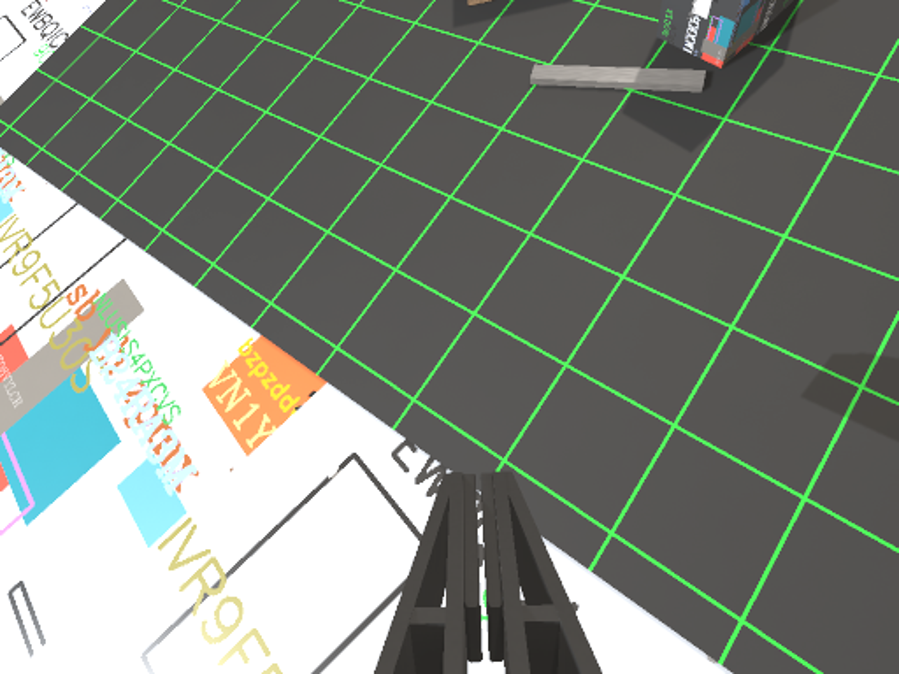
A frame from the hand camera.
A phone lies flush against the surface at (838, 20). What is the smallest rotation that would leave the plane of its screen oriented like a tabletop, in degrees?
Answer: 0 degrees
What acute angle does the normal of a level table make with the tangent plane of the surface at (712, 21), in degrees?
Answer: 0 degrees
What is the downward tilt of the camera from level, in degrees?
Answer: 65 degrees
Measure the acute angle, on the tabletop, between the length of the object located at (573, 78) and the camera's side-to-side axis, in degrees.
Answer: 17 degrees
